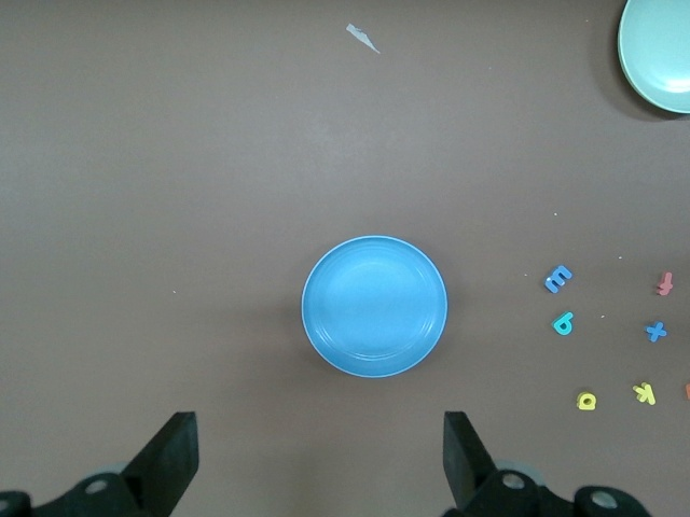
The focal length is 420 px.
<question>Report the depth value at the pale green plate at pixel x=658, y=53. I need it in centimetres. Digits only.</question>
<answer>54.0</answer>
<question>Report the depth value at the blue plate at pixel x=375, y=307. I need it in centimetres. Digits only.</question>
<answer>58.4</answer>
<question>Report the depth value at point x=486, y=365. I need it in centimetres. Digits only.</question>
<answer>60.3</answer>
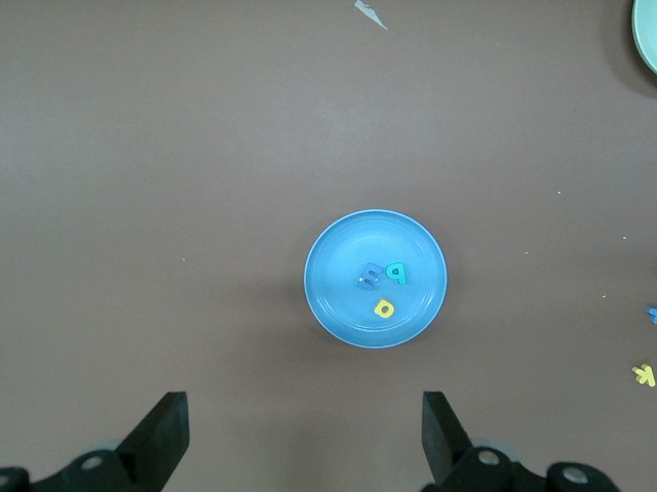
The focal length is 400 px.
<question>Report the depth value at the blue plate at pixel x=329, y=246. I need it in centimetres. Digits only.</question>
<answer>56.0</answer>
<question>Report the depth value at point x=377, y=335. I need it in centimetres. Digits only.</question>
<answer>57.0</answer>
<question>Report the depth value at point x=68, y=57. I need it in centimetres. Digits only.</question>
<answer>55.0</answer>
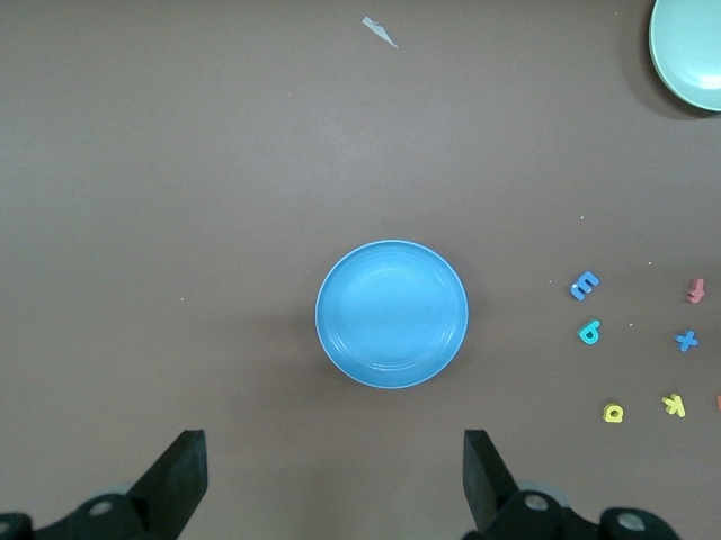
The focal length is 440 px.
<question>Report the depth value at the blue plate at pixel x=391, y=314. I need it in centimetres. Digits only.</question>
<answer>58.2</answer>
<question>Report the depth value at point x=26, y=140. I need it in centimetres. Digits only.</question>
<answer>55.5</answer>
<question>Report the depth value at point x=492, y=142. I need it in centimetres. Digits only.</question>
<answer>55.8</answer>
